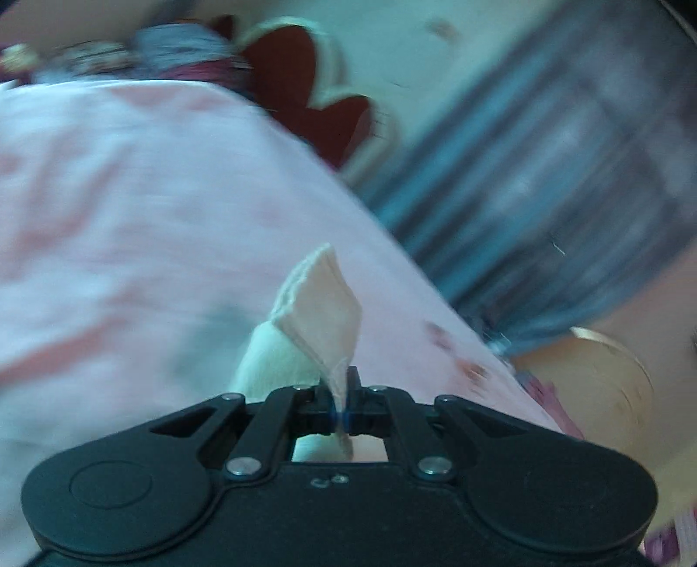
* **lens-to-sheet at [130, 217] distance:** 185 millimetres
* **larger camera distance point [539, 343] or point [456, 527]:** point [539, 343]
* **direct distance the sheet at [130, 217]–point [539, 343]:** 1712 millimetres
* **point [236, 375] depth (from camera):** 175 millimetres
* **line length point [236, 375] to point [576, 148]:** 1612 millimetres
